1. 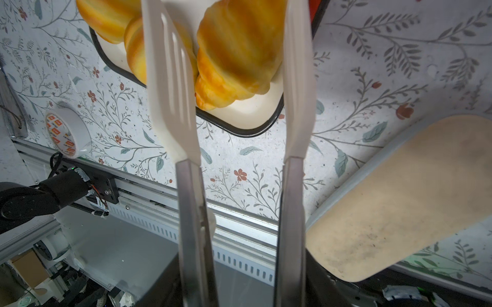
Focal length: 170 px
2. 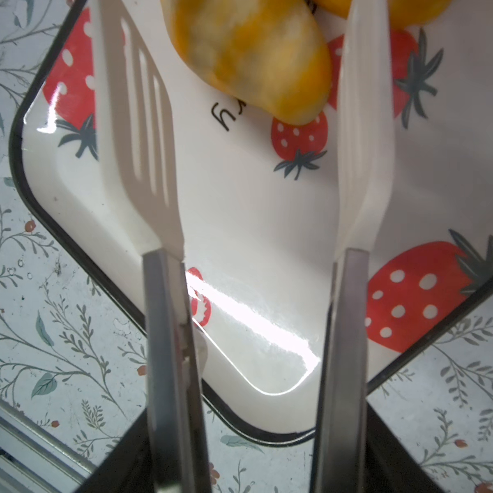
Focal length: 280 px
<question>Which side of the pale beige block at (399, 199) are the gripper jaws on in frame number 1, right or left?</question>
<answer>left</answer>
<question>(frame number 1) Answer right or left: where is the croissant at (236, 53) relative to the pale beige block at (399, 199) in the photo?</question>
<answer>left</answer>
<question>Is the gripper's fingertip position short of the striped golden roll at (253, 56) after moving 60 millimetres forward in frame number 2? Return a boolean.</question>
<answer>True</answer>
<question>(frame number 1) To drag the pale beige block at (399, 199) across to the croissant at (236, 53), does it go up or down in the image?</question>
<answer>up</answer>
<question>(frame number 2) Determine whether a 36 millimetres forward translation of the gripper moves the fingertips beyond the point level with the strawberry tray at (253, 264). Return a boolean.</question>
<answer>False</answer>
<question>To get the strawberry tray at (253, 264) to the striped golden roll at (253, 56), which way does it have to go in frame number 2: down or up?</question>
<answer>up</answer>
